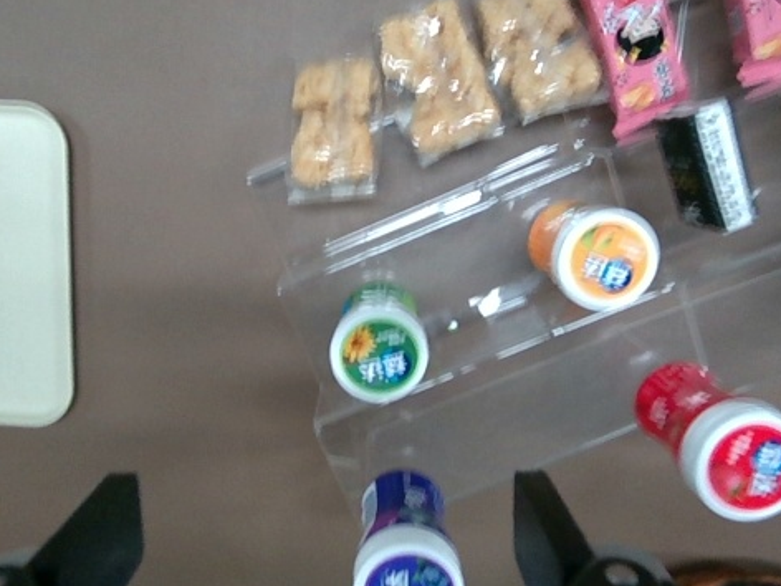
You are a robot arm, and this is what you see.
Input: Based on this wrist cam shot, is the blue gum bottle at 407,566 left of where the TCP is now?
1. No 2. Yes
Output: 1
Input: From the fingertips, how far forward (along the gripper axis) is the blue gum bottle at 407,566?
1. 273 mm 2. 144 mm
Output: 2
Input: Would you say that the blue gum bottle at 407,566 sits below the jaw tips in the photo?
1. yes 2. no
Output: 1
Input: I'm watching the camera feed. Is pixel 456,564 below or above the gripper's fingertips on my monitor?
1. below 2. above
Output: 1
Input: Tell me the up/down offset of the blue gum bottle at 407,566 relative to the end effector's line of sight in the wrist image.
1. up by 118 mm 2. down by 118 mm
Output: 2
